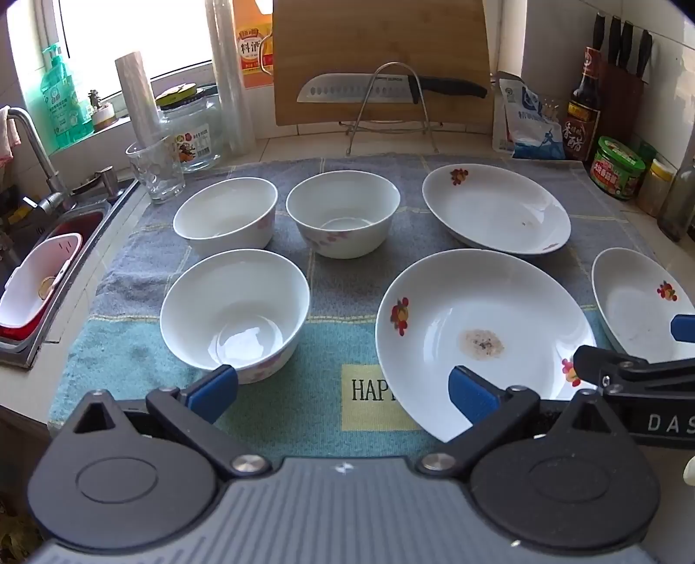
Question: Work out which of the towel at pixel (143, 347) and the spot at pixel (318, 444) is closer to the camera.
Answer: the spot at pixel (318, 444)

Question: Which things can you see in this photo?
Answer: White bowls, white plates with flowers, a cloth, a large knife, a wooden cutting board, a wire rack, a glass, a sink, a faucet, bottles, jars and a knife block.

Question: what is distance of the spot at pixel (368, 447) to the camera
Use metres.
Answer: approximately 0.188m

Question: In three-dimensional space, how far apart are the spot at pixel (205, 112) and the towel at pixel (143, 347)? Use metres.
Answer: approximately 0.387m

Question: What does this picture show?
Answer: A robot gripper is held over a kitchen counter where white bowls and floral plates sit on a grey and teal cloth, with a sink to the left and a cutting board and knife at the back.

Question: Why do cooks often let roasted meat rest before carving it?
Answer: Resting helps the meat keep its juices when it is cut.

